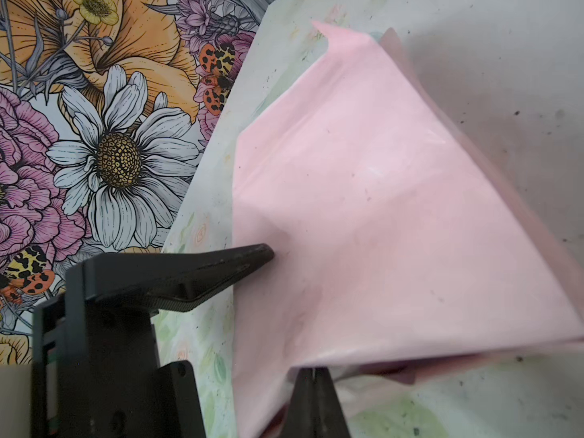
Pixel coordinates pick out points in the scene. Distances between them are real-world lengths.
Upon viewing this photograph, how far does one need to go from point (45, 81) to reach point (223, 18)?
1.181ft

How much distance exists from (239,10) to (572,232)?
0.75 meters

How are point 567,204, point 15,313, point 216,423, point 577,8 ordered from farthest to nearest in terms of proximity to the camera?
point 15,313 > point 216,423 > point 577,8 > point 567,204

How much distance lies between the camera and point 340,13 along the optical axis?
348 millimetres

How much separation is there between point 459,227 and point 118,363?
14.3 cm

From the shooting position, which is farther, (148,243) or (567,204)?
(148,243)

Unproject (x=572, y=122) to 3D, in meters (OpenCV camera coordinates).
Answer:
(0.139, -0.045, 0.124)

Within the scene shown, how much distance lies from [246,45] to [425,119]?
2.287 ft

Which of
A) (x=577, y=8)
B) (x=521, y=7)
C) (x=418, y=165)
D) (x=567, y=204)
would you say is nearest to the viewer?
(x=418, y=165)

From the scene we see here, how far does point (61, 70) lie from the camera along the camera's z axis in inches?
20.63

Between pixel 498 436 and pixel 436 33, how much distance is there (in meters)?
0.25

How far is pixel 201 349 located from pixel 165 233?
394 mm

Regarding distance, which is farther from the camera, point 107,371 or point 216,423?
point 216,423

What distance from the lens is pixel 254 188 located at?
0.18 metres

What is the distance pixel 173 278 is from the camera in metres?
0.13

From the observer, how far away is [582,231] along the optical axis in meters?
0.11

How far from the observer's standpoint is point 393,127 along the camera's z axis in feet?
0.34

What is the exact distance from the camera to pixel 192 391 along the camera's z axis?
0.508 feet

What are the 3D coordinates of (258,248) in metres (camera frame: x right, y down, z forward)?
(-0.016, 0.015, 0.140)

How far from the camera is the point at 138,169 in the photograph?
2.002 feet

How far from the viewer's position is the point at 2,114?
501mm

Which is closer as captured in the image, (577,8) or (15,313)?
(577,8)

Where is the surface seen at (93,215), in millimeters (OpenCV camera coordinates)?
(-401, -6, 588)
